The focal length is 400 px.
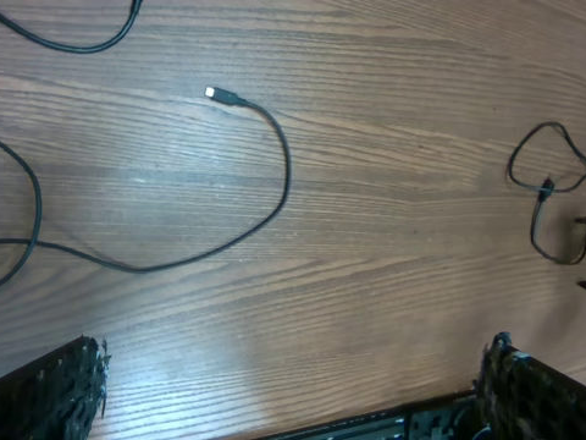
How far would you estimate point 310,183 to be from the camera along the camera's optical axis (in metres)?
0.448

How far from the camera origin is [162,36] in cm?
37.1

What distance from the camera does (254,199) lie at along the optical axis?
0.423m

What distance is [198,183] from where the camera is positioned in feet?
1.306

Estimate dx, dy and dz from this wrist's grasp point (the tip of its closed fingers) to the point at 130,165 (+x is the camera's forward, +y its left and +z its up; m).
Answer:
(0.276, 0.152, 0.084)

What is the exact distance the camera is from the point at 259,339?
441mm

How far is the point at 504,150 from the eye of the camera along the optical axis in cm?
56.6

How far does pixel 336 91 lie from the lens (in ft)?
1.475

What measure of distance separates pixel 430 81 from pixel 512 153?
18.1cm

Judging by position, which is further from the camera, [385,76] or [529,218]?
[529,218]

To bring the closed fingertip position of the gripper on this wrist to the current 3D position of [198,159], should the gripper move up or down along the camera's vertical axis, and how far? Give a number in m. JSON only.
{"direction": "up", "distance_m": 0.094}

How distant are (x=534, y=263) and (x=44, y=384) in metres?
0.690

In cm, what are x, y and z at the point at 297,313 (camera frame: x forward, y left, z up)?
(45.7, -0.5, -10.8)

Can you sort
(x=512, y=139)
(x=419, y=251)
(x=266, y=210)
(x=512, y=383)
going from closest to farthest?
1. (x=512, y=383)
2. (x=266, y=210)
3. (x=419, y=251)
4. (x=512, y=139)

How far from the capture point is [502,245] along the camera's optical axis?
583mm

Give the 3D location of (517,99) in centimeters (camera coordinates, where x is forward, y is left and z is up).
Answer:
(56.6, -32.5, 17.4)

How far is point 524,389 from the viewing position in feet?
0.264

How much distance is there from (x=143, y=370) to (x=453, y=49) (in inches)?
20.85

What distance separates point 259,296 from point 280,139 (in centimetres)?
17.2

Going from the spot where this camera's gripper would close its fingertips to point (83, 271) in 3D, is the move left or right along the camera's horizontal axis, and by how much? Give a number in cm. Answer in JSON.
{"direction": "left", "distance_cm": 19.2}

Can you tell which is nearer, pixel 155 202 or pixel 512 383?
pixel 512 383

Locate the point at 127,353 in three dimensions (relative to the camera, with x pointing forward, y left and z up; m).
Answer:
(0.387, 0.161, -0.131)

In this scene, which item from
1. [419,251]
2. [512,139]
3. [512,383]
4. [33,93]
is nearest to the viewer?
[512,383]

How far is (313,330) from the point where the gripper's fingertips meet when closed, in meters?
0.386

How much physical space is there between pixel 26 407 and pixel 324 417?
473 mm

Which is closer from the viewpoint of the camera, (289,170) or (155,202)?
(155,202)

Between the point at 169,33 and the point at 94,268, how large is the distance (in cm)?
23.0
